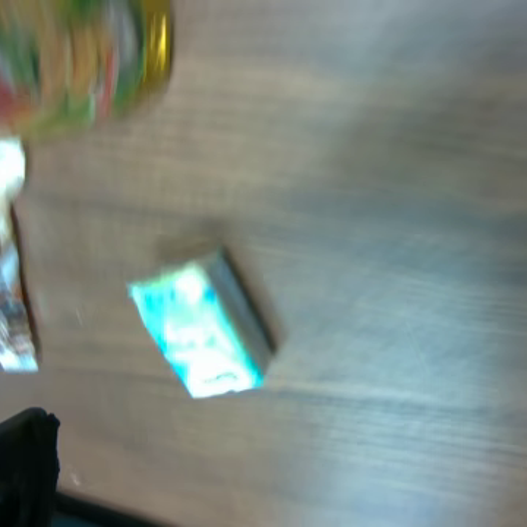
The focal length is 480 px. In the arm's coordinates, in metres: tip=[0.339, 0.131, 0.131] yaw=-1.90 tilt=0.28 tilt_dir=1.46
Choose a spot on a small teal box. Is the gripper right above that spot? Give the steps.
Small teal box: pixel (201, 340)
Where the gripper would land: (392, 201)
Error right in the image: about -0.087 m
Error up in the image: about -0.075 m
Image right, in the arm's axes = (cos(yaw), sin(yaw)) = (cos(-1.90), sin(-1.90)) = (-0.323, -0.946)
Image up, in the arm's axes = (-sin(yaw), cos(yaw)) = (0.946, -0.323)
Move = error right * image right + error up * image up = -0.087 * (-0.323, -0.946) + (-0.075) * (0.946, -0.323) = (-0.043, 0.107) m
Goal = tip + move = (0.339, 0.131) + (-0.043, 0.107) = (0.296, 0.238) m
Distance to move = sqrt((-0.043)^2 + 0.107^2) = 0.115 m
Lined up (within 0.02 m)? 0.115 >= 0.02, so no
